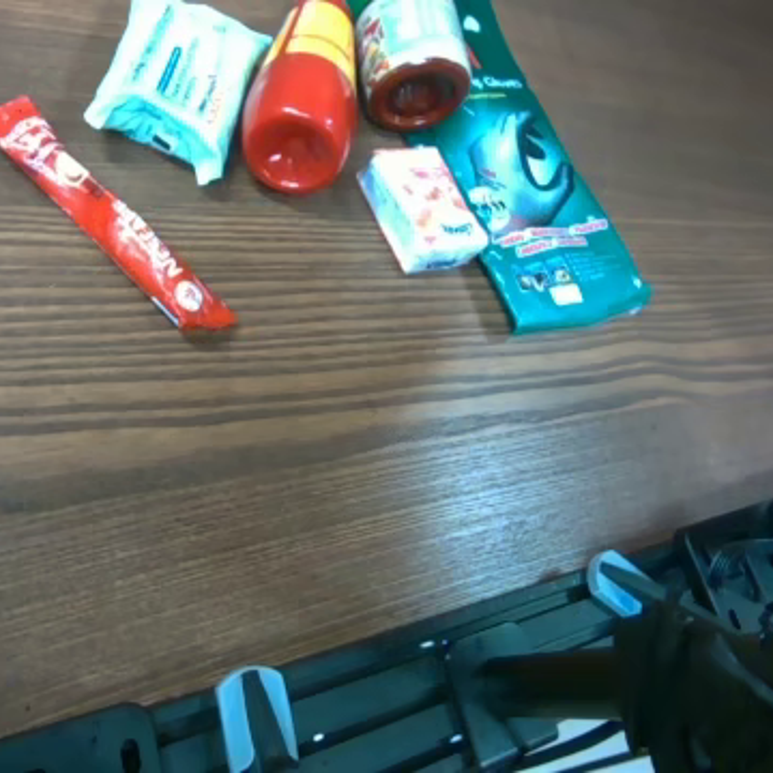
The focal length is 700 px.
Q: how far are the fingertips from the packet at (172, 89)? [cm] 32.5 centimeters
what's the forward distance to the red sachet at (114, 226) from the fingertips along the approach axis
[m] 0.259 meters
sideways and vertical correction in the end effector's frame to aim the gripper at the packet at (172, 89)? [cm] left: 6.5 centimeters; up: 5.3 centimeters
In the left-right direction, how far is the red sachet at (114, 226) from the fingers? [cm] left: 8.8 centimeters
